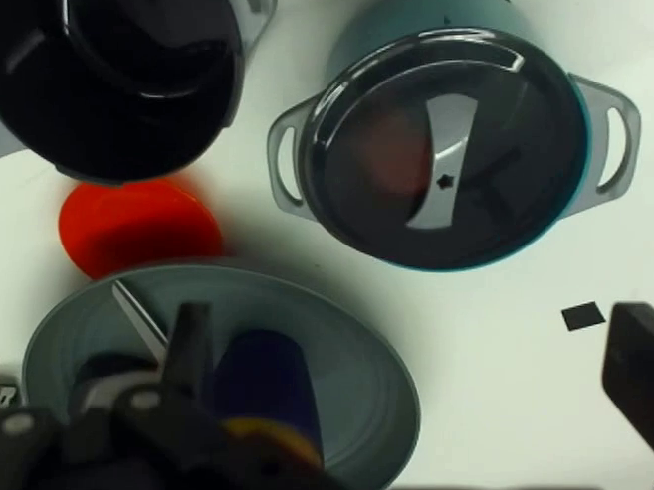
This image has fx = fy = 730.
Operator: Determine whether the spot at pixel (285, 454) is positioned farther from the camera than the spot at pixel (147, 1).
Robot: No.
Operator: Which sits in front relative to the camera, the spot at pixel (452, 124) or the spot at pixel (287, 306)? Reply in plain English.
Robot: Checking the spot at pixel (452, 124) against the spot at pixel (287, 306), the one with less depth is the spot at pixel (452, 124).
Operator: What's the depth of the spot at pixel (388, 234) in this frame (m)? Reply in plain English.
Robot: The z-distance from the camera to the spot at pixel (388, 234) is 0.326 meters.
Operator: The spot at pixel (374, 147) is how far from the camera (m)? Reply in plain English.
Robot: Looking through the camera, the spot at pixel (374, 147) is about 0.303 meters away.
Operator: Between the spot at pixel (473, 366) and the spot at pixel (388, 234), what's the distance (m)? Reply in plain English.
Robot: The direct distance between the spot at pixel (473, 366) and the spot at pixel (388, 234) works out to 0.188 meters.
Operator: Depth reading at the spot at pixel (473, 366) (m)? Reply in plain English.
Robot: From the look of it, the spot at pixel (473, 366) is 0.481 meters from the camera.
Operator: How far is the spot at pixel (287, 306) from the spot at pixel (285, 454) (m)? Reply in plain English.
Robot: The Euclidean distance from the spot at pixel (287, 306) to the spot at pixel (285, 454) measures 0.342 meters.
